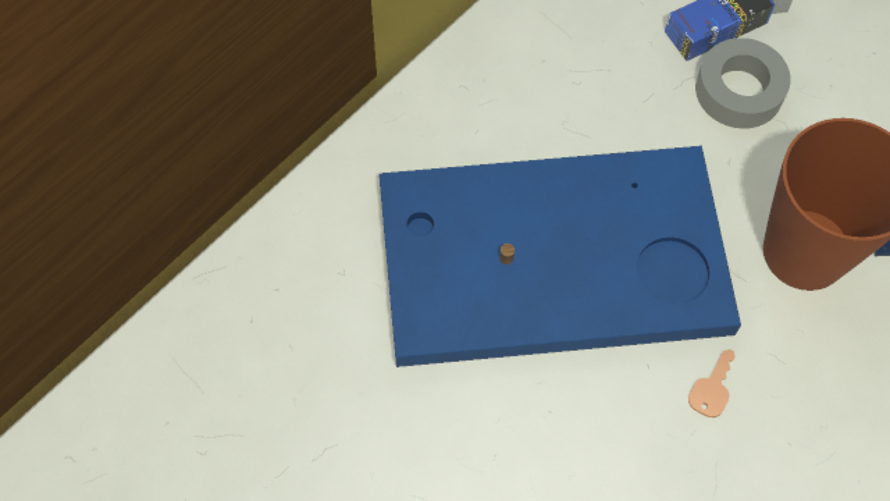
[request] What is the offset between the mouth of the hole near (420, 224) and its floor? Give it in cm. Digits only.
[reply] 0.9
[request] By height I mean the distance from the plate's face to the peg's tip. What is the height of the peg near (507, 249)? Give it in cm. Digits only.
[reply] 1.2
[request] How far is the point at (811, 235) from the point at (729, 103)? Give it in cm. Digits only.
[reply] 14.3
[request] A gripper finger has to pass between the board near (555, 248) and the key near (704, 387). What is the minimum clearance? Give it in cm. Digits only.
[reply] 0.9
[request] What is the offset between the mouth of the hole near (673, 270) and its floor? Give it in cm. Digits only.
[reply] 0.5
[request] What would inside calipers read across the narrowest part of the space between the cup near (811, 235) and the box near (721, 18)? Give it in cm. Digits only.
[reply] 12.4
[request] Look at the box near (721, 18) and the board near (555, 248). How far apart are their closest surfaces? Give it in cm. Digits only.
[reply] 7.4
